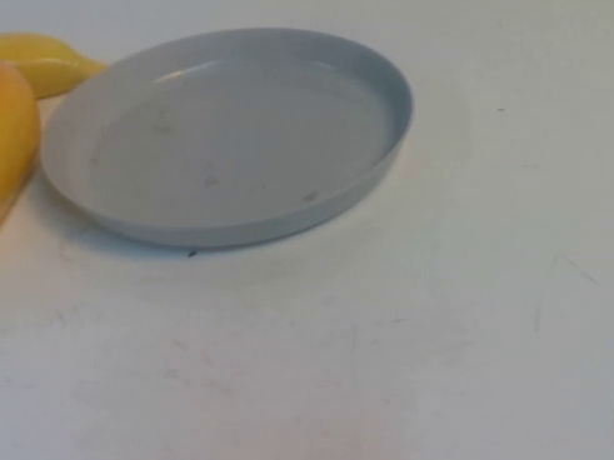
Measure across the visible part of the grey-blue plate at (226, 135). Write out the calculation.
Real size: about 19.2 cm
Edge pixels: (43, 171), (413, 106)
Size in the image = sqrt((413 - 43)^2 + (171 - 106)^2) = 376 px
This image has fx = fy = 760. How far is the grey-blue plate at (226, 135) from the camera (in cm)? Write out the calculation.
Depth = focal length * real size / size in the image = 760 * 19.2 / 376 = 38.8 cm
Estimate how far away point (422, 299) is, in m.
0.33
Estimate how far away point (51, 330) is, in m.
0.32
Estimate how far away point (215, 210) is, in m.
0.37
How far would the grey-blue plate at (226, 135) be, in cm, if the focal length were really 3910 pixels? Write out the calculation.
Depth = focal length * real size / size in the image = 3910 * 19.2 / 376 = 199.7 cm
